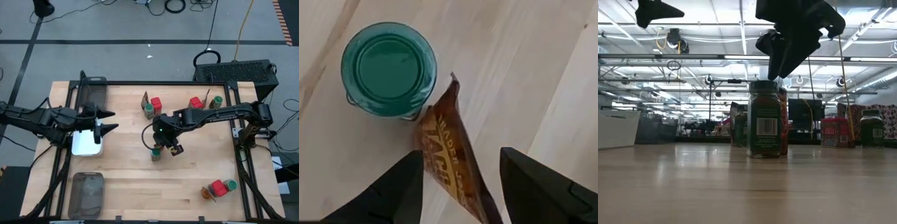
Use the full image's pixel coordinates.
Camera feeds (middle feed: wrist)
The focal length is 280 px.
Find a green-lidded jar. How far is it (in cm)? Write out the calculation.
Position in the image: (388, 69)
Endpoints: (341, 60), (436, 78)
Apparent size = √((436 − 341)² + (78 − 60)²) = 97 px
True size ≈ 4.4 cm
Distance from the camera = focal length × true size ÷ apparent size = 280 × 4.4 ÷ 97 = 12.7 cm
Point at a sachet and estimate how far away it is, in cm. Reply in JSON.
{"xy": [458, 175], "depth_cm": 13.7}
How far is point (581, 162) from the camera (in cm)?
25.1
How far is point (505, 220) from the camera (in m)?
0.243
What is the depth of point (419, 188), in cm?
8.9
